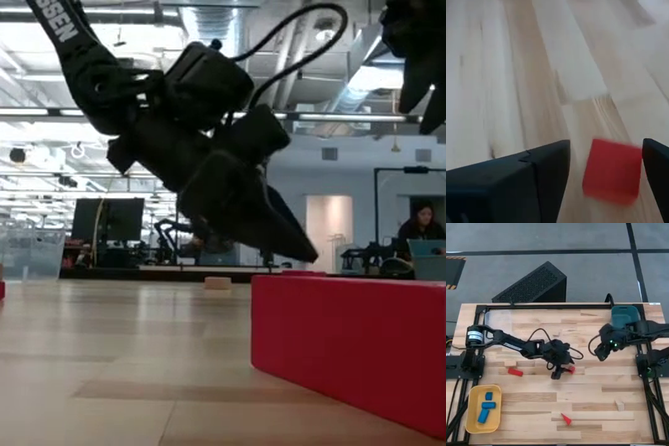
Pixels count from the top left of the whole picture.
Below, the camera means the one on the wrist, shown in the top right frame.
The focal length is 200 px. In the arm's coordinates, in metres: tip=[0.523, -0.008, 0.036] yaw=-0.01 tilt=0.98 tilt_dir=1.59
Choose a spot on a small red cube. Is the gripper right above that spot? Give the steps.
Small red cube: pixel (612, 173)
Going straight down, the gripper lands at: (605, 156)
Error right in the image ≈ 0.004 m
Error up in the image ≈ -0.010 m
Image right, in the arm's axes = (cos(yaw), sin(yaw)) = (cos(-0.01), sin(-0.01)) = (1.000, -0.010)
Image up, in the arm's axes = (-sin(yaw), cos(yaw)) = (0.010, 1.000)
Move = error right * image right + error up * image up = 0.004 * (1.000, -0.010) + (-0.010) * (0.010, 1.000) = (0.004, -0.010) m
New position = tip + move = (0.523, -0.008) + (0.004, -0.010) = (0.527, -0.018) m
Distance to move = sqrt(0.004^2 + (-0.010)^2) = 0.011 m
Lined up (within 0.02 m)? 0.011 < 0.02, so yes
